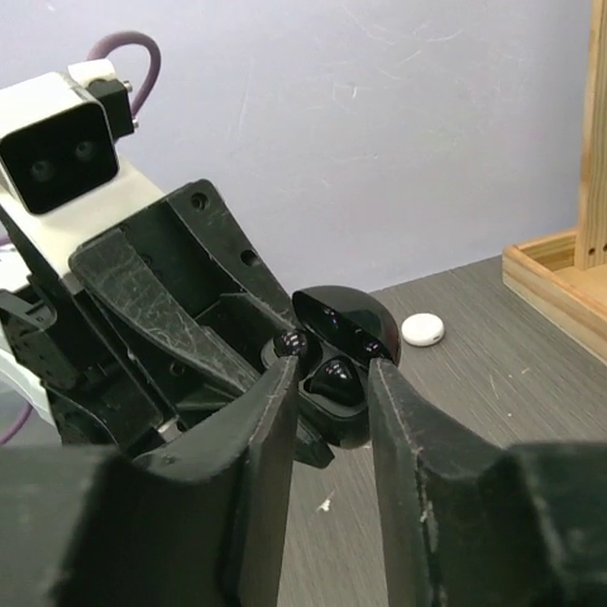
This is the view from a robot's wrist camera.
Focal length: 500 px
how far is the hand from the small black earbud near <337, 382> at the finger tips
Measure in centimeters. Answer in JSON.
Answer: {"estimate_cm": 0.5}
